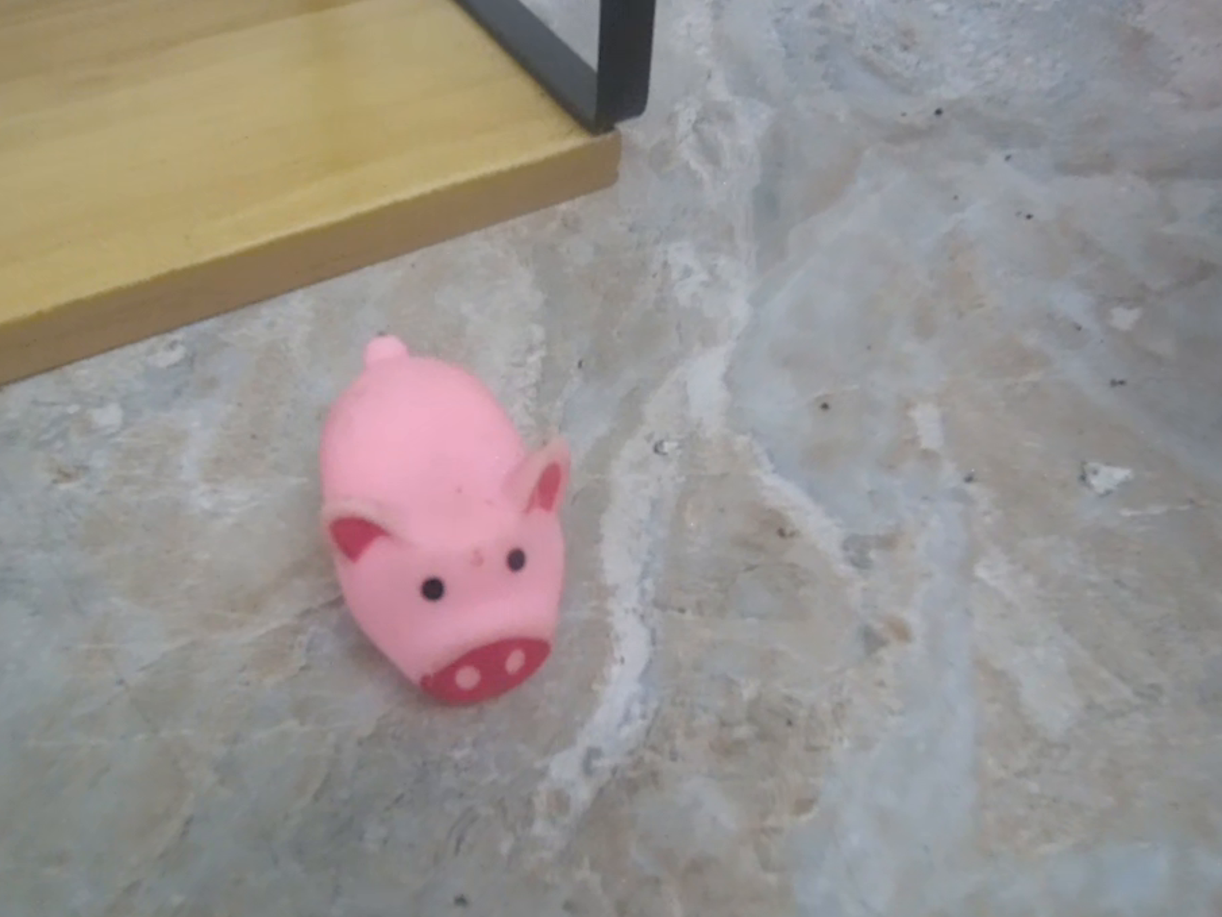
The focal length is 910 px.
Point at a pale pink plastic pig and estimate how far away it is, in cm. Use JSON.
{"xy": [442, 497], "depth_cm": 11.7}
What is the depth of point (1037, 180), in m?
0.21
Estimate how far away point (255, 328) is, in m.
0.17
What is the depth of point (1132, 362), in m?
0.17
